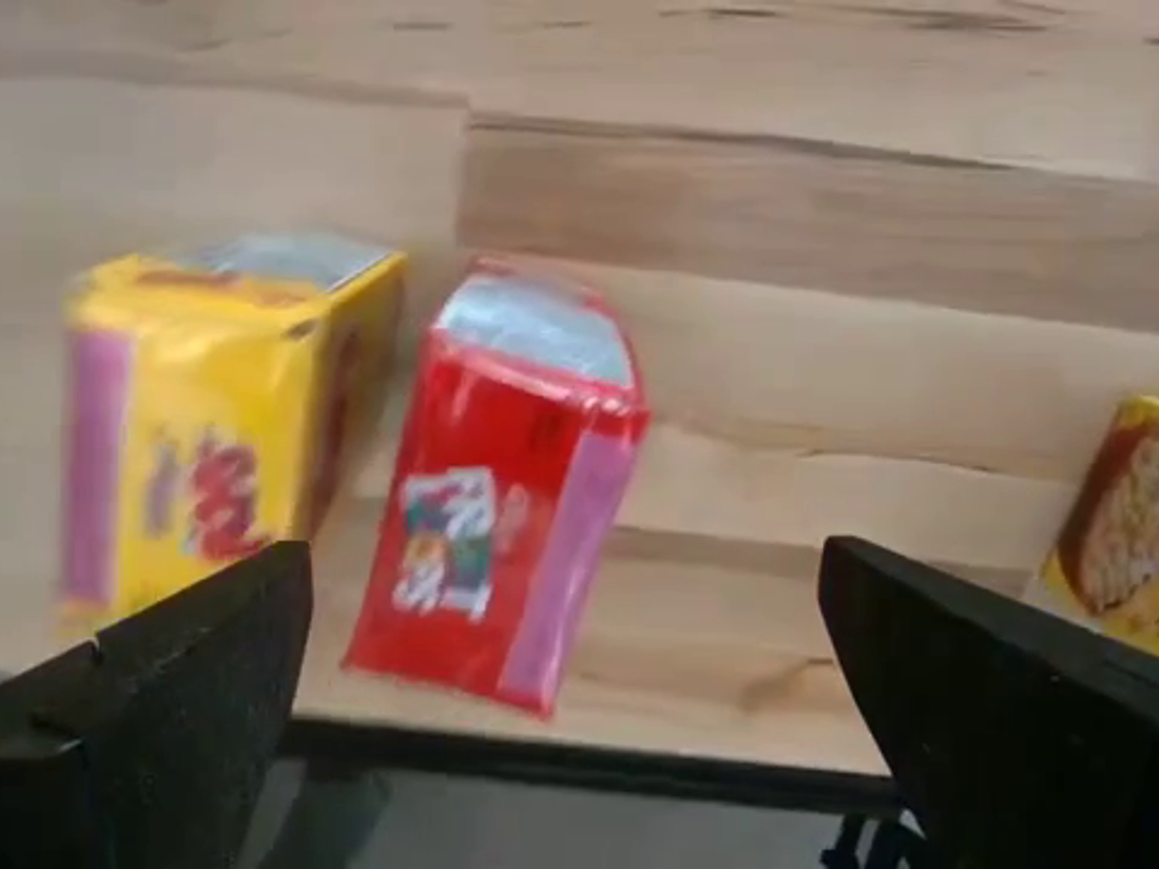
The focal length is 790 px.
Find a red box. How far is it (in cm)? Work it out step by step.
Position in the image: (491, 488)
Endpoints: (400, 460), (613, 514)
Apparent size = √((613 - 400)² + (514 - 460)²) = 220 px
Real size ≈ 3.9 cm
Depth = focal length · real size / apparent size = 790 · 3.9 / 220 = 14.0 cm
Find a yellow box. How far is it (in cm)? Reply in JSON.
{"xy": [208, 426], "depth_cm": 13.3}
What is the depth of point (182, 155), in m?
0.235
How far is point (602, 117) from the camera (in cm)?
22.9
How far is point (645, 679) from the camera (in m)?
0.294
